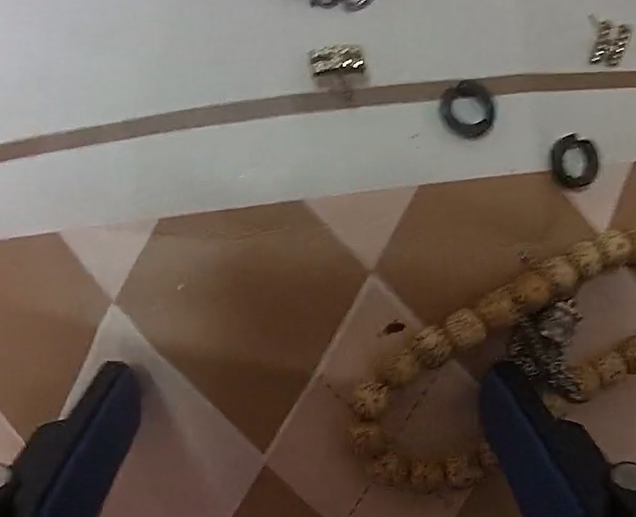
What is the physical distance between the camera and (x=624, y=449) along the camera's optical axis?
12.3cm

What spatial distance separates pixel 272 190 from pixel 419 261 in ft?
0.122

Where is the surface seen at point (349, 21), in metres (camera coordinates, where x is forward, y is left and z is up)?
(0.122, -0.008, 0.057)

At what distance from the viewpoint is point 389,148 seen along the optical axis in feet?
0.400

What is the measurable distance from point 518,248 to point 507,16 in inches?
2.34

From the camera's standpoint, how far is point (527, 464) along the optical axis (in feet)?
0.296

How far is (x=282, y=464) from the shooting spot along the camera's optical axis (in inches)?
4.80

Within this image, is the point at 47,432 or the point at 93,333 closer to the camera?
the point at 47,432

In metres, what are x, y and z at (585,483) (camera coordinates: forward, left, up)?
(0.075, -0.044, -0.037)

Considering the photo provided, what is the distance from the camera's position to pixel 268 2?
0.121 metres

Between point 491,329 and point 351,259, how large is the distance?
0.036 m

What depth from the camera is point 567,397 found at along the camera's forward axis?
119 millimetres

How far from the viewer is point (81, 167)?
12.1 cm

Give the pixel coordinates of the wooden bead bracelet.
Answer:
(524,355)

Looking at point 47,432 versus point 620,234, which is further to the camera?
point 620,234

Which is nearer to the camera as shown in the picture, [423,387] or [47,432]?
[47,432]

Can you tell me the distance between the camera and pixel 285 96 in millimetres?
121
